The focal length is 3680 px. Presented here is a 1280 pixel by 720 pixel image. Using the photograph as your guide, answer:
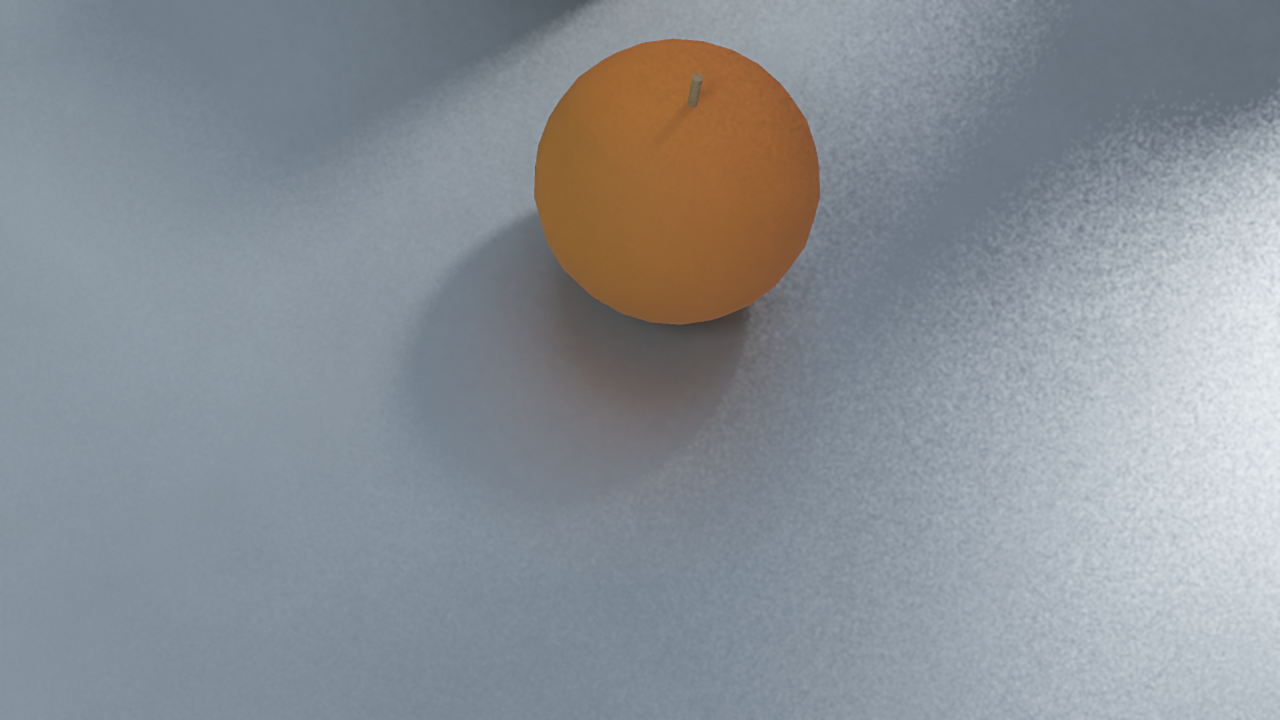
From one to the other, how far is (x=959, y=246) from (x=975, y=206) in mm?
14

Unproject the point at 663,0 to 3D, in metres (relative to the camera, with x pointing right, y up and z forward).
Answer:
(0.006, 0.094, 0.962)

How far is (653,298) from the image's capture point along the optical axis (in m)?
0.87

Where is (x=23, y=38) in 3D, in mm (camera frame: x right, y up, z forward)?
(-156, 82, 933)

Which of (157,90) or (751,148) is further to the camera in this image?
(157,90)

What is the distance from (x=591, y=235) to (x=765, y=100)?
0.173ft

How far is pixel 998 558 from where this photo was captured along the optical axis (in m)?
0.88

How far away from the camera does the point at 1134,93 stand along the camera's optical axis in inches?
37.85

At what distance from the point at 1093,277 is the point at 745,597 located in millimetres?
133

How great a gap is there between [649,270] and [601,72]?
0.165 ft

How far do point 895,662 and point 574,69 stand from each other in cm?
18.5

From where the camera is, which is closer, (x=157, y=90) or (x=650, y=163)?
(x=650, y=163)

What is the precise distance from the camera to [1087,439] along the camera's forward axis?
0.90m

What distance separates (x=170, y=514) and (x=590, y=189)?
0.409ft

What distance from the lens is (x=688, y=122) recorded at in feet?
2.83

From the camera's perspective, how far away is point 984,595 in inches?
34.44

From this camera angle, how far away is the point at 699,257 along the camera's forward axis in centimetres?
86.3

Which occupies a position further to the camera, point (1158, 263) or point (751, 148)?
point (1158, 263)

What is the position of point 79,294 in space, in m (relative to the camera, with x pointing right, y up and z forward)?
(-0.136, 0.016, 0.893)

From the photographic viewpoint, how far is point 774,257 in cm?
87.4

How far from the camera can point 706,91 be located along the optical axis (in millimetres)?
867
